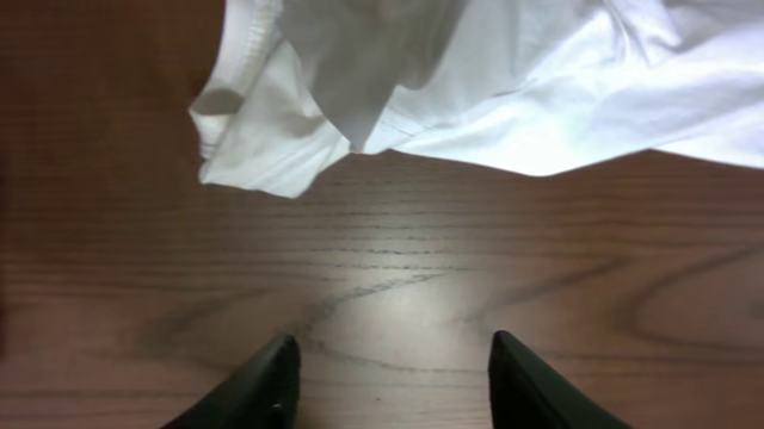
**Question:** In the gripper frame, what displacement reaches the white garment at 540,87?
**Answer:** right 6.6 cm / up 4.9 cm / forward 9.9 cm

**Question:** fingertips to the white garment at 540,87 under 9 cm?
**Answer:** nope

